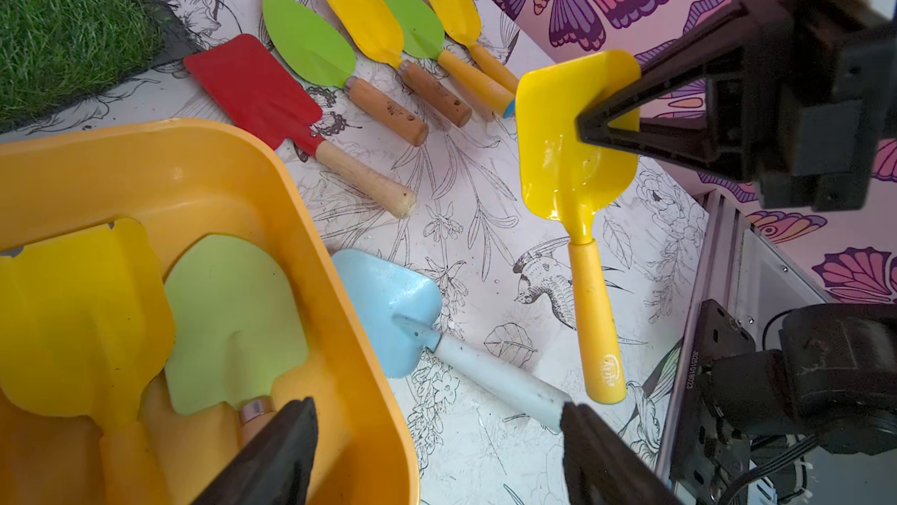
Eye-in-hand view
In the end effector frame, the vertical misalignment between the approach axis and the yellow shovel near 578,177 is 0.6 inches up.
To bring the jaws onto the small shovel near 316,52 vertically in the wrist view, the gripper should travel 2.5 inches up.
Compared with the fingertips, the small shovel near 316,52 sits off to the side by 4.5 inches left.
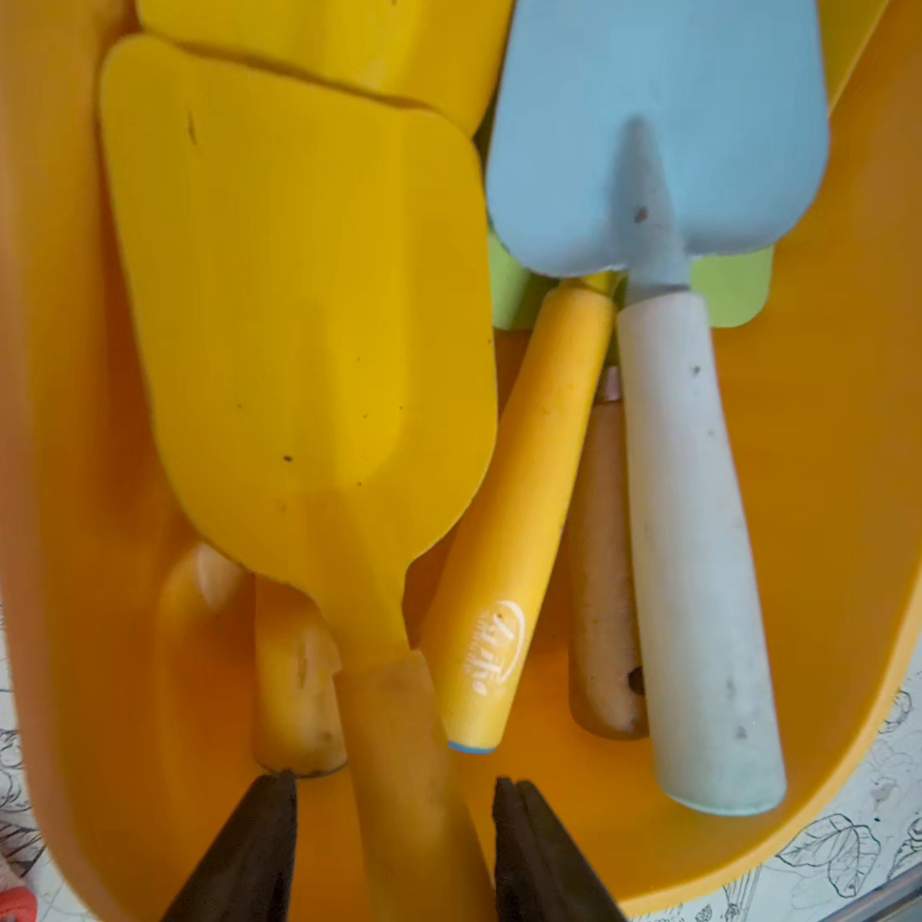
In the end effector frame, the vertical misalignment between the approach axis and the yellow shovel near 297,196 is 3.4 inches up.
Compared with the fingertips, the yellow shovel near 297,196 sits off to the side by 0.7 inches left.
